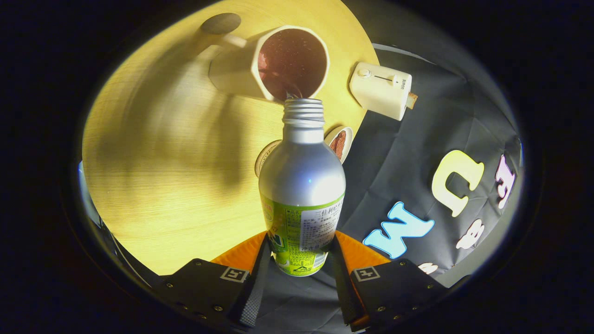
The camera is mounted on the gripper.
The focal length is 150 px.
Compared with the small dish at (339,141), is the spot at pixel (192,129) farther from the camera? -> No.
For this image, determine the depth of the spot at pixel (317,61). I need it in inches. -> Roughly 5.0 inches.
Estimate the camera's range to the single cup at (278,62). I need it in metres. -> That's 0.155 metres.
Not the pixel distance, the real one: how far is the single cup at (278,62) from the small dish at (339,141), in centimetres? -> Just about 37.0 centimetres.
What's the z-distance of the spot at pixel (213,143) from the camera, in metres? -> Looks like 0.202 metres.
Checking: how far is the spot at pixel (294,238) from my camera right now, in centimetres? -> Maybe 9.9 centimetres.
